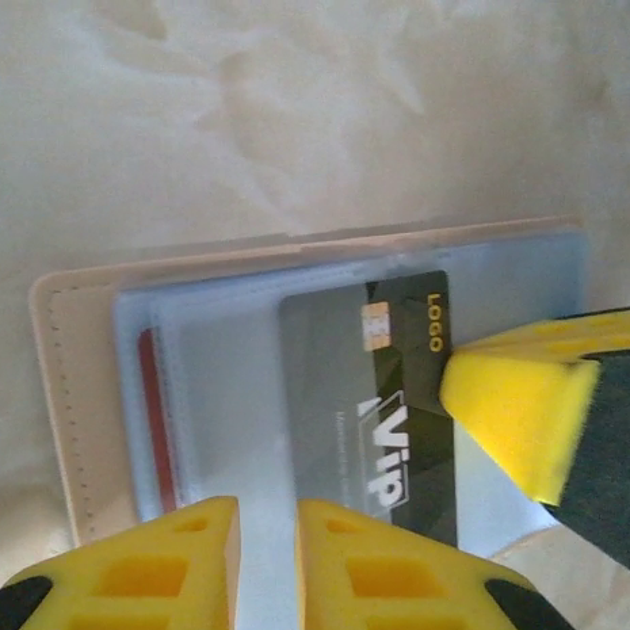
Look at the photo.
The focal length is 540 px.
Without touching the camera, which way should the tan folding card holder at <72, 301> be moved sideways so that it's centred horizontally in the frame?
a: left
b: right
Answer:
b: right
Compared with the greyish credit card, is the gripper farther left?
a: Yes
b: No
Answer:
a: Yes
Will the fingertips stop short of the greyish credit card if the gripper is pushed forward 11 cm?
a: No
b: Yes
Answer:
a: No
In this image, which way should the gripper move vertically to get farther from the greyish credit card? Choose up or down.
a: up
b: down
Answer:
b: down
